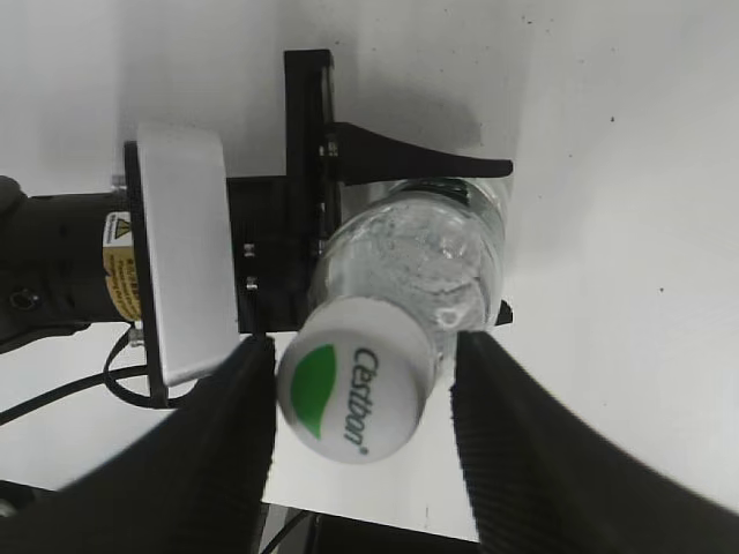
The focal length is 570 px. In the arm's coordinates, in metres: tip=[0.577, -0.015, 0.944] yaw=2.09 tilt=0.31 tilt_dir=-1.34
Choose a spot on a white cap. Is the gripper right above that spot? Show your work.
White cap: pixel (355, 380)
Going straight down, the gripper lands at: (366, 374)
Gap right in the image ≈ 0.001 m
Gap up in the image ≈ 0.006 m
Image right, in the arm's axes = (cos(yaw), sin(yaw)) = (cos(2.09), sin(2.09)) = (-0.496, 0.868)
Image up, in the arm's axes = (-sin(yaw), cos(yaw)) = (-0.868, -0.496)
Move = gap right · image right + gap up · image up = 0.001 · (-0.496, 0.868) + 0.006 · (-0.868, -0.496) = (-0.006, -0.002) m
Target = tip + move = (0.577, -0.015) + (-0.006, -0.002) = (0.571, -0.017) m
Distance to move = √((-0.006)² + (-0.002)²) = 0.006 m
Lined up (within 0.02 m)? 0.006 < 0.02, so yes
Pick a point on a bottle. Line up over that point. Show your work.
Bottle: pixel (409, 276)
Going straight down, the gripper lands at: (366, 374)
Gap right in the image ≈ 0.002 m
Gap up in the image ≈ 0.010 m
Image right, in the arm's axes = (cos(yaw), sin(yaw)) = (cos(2.09), sin(2.09)) = (-0.496, 0.868)
Image up, in the arm's axes = (-sin(yaw), cos(yaw)) = (-0.868, -0.496)
Move = gap right · image right + gap up · image up = 0.002 · (-0.496, 0.868) + 0.010 · (-0.868, -0.496) = (-0.010, -0.003) m
Target = tip + move = (0.577, -0.015) + (-0.010, -0.003) = (0.567, -0.018) m
Distance to move = √((-0.010)² + (-0.003)²) = 0.010 m
Lined up before moving (within 0.02 m)? 0.010 < 0.02, so yes
